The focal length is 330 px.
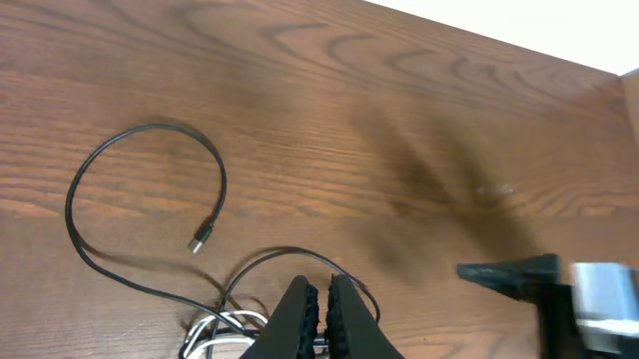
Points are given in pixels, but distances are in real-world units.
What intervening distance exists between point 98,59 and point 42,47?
49mm

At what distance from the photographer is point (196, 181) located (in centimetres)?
36.3

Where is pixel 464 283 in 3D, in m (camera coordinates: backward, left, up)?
(-0.476, -0.211, -0.154)

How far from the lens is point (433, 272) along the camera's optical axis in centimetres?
45.9

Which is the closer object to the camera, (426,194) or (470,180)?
(426,194)

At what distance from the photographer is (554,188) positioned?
1.985ft

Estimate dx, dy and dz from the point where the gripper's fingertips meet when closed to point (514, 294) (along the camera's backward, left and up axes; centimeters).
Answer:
(-19.7, -17.6, -7.1)

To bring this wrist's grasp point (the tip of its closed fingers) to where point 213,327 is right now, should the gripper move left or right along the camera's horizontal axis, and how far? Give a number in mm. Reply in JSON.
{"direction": "left", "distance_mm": 113}

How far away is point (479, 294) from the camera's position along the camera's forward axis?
482 millimetres

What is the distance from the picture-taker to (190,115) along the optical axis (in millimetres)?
377

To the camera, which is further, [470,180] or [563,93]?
[563,93]

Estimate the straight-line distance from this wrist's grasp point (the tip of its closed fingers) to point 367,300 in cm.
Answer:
34.3

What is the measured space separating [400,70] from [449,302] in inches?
14.18

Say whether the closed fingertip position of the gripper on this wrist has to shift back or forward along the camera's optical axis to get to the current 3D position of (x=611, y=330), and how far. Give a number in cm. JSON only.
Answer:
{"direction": "forward", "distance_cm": 7.8}

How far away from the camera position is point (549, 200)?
1.940 ft

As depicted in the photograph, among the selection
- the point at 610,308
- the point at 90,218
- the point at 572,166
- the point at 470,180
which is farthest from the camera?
the point at 572,166

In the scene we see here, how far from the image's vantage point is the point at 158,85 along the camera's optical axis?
14.55 inches

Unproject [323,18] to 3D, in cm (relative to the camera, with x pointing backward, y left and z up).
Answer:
(-48.2, -0.3, 24.1)

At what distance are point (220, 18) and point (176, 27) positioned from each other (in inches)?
2.25

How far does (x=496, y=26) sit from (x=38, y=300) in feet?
2.534

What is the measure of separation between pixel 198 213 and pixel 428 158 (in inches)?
13.47

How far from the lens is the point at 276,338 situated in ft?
0.198

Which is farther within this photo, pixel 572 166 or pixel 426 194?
pixel 572 166

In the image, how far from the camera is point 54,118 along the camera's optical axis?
0.324 m

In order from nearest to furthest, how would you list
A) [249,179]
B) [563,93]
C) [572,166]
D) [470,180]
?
[249,179], [470,180], [572,166], [563,93]

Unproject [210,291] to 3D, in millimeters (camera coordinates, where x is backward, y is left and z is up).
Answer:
(-344, 119, -119)

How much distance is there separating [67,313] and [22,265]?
0.058 m
